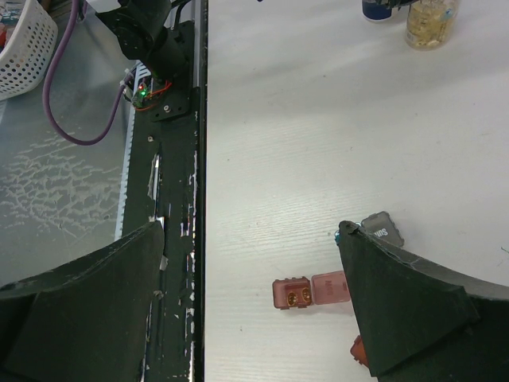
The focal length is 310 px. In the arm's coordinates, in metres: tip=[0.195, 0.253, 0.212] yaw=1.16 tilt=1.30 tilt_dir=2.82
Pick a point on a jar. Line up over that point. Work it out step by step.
Jar: at (432, 17)
Spot straight below the gripper: (312, 278)
Offset right in the picture ≈ 0.160 m
Offset up in the picture ≈ 0.266 m
Picture right, in the arm's axes = (cos(yaw), sin(yaw)) = (cos(1.16), sin(1.16)) = (0.399, 0.917)
Picture up, in the arm's axes = (-sin(yaw), cos(yaw)) = (-0.917, 0.399)
Move = offset right × picture right + offset up × picture up = 0.160 × (0.399, 0.917) + 0.266 × (-0.917, 0.399) = (-0.180, 0.253) m
Target = tip + move = (0.195, 0.253) + (-0.180, 0.253) = (0.015, 0.506) m
Distance to move = √((-0.180)² + 0.253²) = 0.310 m
Already lined up (within 0.02 m)? 0.310 ≥ 0.02, so no
